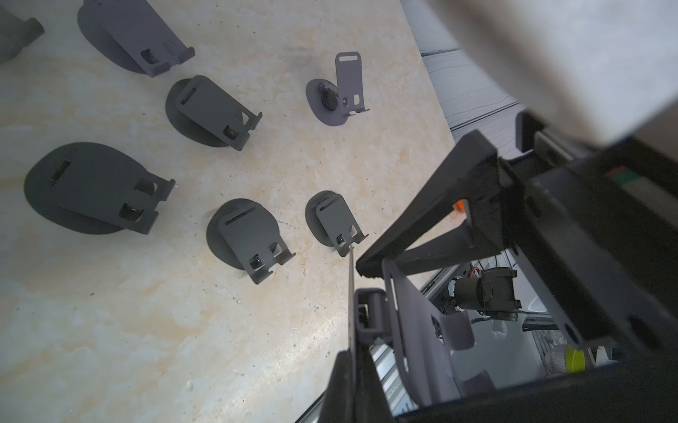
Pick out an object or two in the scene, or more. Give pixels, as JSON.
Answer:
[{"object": "back plate", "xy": [418, 330]}]

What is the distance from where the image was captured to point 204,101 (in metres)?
0.284

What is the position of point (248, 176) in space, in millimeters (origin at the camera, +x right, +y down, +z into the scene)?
(-132, -60, 316)

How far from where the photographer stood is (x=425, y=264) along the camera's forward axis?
12.8 centimetres

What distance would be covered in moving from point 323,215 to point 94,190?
241mm

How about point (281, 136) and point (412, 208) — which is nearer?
point (412, 208)

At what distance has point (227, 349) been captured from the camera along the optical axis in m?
0.266

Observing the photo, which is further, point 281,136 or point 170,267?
point 281,136

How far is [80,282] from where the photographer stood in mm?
210

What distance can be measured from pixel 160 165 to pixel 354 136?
0.996 feet

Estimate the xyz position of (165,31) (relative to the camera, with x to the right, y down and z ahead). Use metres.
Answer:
(-0.209, -0.208, 0.272)

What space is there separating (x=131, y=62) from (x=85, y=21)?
4.6 centimetres

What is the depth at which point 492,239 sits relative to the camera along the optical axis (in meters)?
0.116

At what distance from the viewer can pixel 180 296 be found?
0.821 ft

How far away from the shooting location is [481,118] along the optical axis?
64.2cm

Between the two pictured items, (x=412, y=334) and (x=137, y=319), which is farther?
(x=137, y=319)

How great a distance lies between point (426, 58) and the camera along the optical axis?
675mm

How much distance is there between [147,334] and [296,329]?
0.157 m
